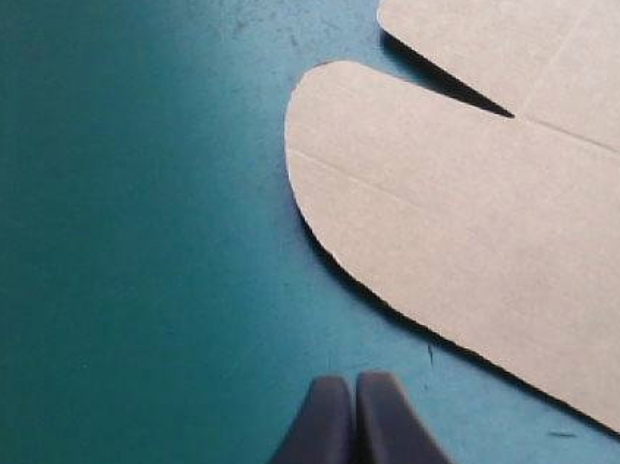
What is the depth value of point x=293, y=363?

27.0 centimetres

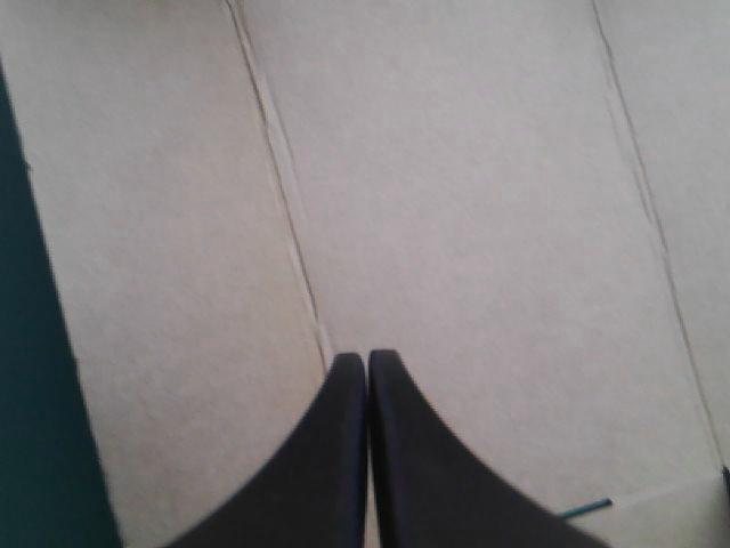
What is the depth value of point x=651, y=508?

27.9 centimetres

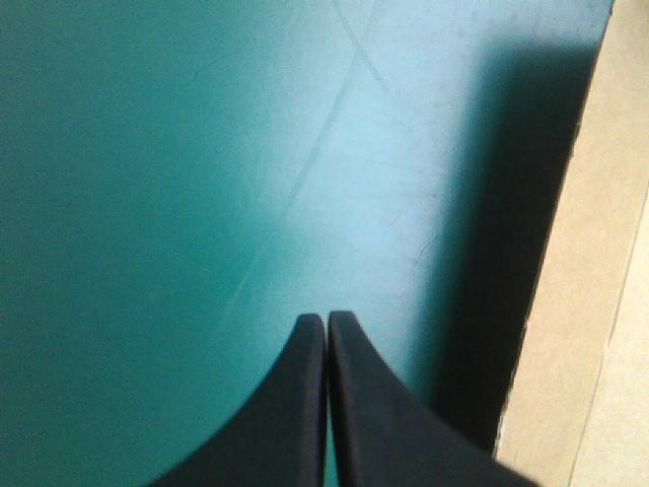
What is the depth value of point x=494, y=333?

26.8 centimetres

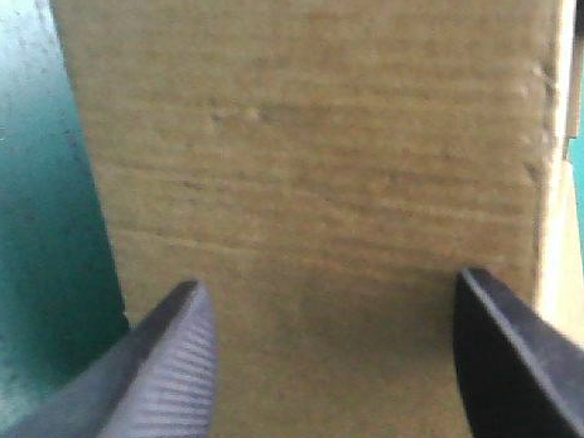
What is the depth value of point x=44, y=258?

27.7 centimetres

